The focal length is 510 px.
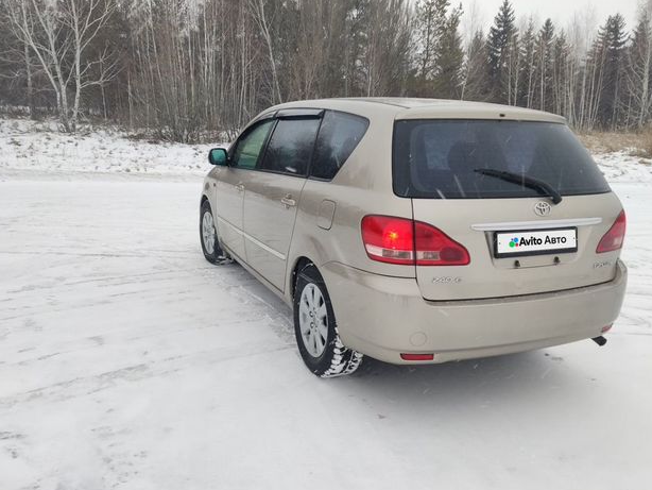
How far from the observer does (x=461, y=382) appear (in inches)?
122

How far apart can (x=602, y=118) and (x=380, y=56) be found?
35.8 meters

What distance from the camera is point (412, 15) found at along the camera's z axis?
26.8m

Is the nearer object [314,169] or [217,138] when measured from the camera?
[314,169]

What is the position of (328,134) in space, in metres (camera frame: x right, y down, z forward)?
(0.02, -0.70, 3.27)

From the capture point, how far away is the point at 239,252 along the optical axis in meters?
4.61

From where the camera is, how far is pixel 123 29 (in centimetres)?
3089

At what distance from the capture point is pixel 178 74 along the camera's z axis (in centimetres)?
1991

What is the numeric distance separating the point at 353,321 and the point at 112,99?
109 ft

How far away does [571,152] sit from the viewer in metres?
2.91

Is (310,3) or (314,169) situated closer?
(314,169)

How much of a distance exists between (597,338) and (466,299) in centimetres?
102

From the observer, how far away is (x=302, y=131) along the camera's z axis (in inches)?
144

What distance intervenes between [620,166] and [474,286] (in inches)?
609

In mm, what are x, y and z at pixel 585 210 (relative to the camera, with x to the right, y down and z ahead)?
(1379, -180, 2686)

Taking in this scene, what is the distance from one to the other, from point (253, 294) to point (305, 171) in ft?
5.33

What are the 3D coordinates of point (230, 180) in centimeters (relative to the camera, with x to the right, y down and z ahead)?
(-88, -60, 477)

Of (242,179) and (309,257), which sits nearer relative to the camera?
(309,257)

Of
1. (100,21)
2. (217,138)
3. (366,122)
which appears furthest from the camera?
(100,21)

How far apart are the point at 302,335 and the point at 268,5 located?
27.2 m

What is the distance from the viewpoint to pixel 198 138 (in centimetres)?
2055

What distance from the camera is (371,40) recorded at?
80.0 feet

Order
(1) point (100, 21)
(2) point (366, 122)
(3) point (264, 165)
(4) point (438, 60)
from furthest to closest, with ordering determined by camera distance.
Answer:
(4) point (438, 60) → (1) point (100, 21) → (3) point (264, 165) → (2) point (366, 122)
